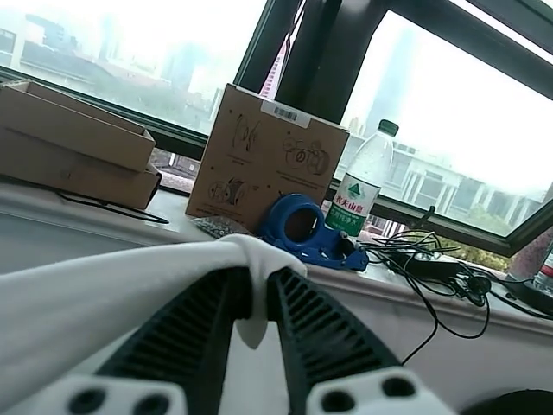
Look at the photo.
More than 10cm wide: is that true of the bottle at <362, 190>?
no
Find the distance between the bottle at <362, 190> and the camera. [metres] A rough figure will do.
0.60m
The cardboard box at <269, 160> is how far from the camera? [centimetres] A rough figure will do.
51cm
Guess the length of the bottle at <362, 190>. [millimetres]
175mm
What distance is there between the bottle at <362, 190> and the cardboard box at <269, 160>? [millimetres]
167mm
